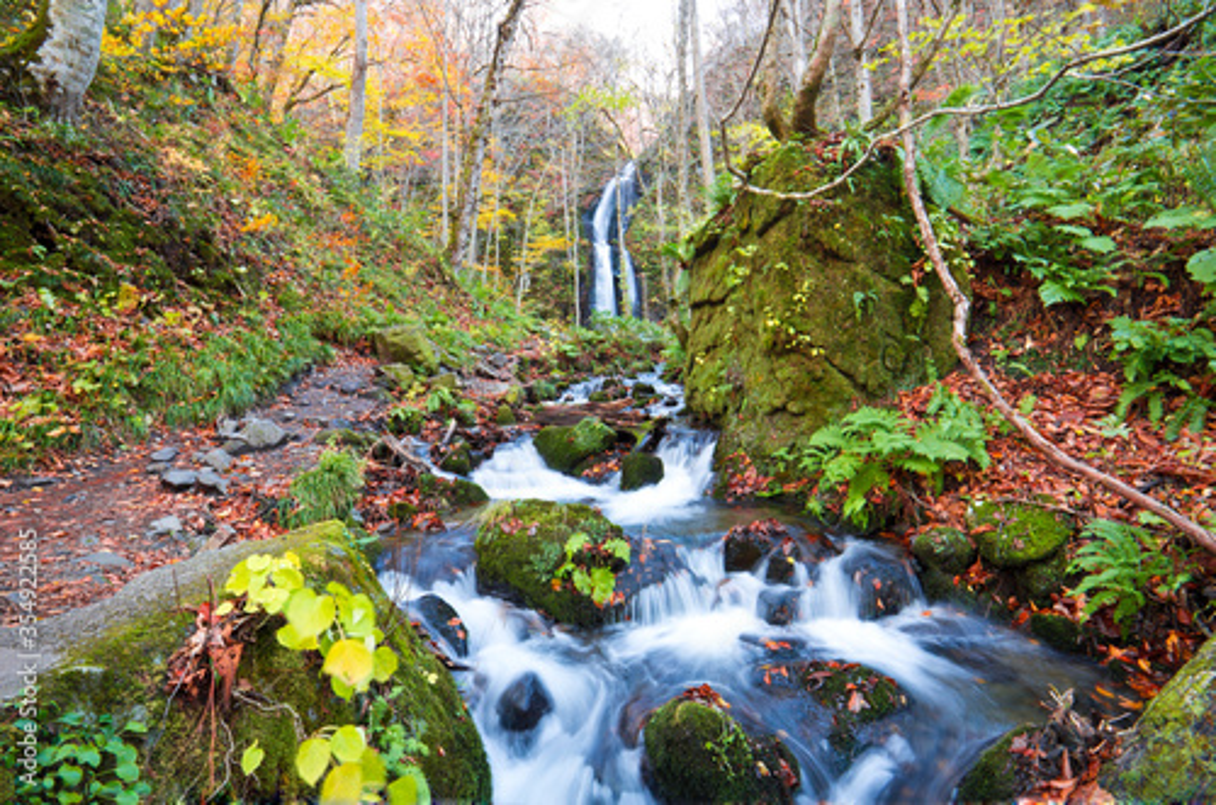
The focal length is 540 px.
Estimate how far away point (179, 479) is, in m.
5.045
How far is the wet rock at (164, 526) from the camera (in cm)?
444.1
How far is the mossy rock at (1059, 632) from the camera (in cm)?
405.9
